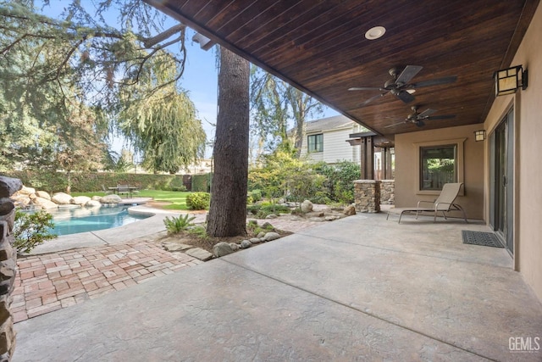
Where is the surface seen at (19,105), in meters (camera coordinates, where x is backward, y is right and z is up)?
(-3.90, -4.16, 1.24)

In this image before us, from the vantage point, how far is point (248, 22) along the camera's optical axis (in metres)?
2.49

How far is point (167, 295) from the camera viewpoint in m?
2.33

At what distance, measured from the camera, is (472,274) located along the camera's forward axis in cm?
275

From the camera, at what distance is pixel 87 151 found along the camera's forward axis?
13.1m

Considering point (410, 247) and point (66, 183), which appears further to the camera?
point (66, 183)

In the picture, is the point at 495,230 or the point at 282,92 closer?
the point at 495,230

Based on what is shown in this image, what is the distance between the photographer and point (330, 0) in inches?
86.2

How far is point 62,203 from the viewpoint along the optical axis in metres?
11.3

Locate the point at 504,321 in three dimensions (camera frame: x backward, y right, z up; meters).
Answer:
(-1.85, 1.83, -1.10)

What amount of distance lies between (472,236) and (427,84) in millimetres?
3184

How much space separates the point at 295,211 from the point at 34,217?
605cm

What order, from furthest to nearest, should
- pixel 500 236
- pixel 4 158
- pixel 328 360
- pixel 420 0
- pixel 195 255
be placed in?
1. pixel 4 158
2. pixel 500 236
3. pixel 195 255
4. pixel 420 0
5. pixel 328 360

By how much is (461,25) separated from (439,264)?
278 cm

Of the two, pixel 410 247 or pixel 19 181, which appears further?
pixel 410 247

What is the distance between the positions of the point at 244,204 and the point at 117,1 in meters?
4.08

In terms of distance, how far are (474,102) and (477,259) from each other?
3322 millimetres

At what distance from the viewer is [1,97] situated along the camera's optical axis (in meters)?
3.87

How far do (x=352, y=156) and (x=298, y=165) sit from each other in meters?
8.31

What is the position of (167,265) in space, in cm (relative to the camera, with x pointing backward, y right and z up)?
(-314, -138, -113)

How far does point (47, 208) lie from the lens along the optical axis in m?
10.3

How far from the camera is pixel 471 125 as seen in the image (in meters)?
6.54

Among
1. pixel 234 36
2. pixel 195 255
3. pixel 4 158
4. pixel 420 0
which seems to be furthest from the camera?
pixel 4 158
